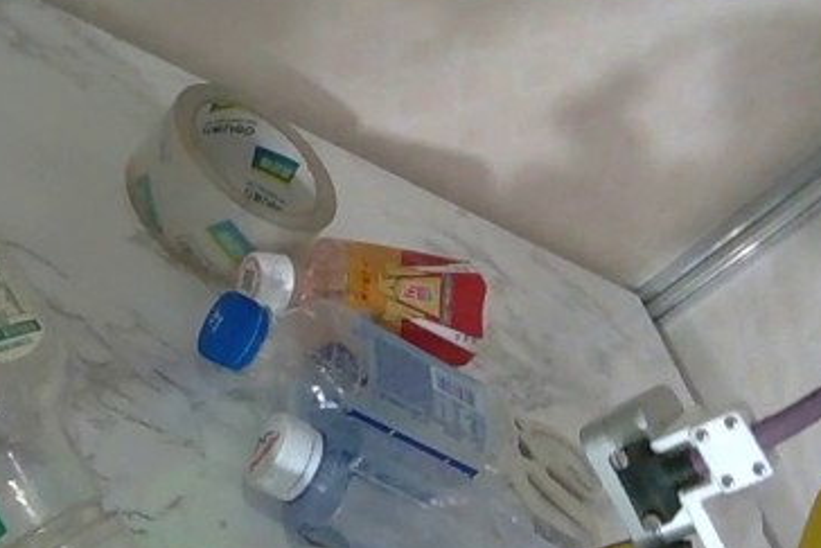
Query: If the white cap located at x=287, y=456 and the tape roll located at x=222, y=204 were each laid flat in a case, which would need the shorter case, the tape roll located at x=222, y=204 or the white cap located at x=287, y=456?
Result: the white cap
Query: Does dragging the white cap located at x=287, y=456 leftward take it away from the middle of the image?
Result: yes
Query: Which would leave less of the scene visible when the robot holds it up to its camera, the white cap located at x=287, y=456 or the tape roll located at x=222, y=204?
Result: the tape roll
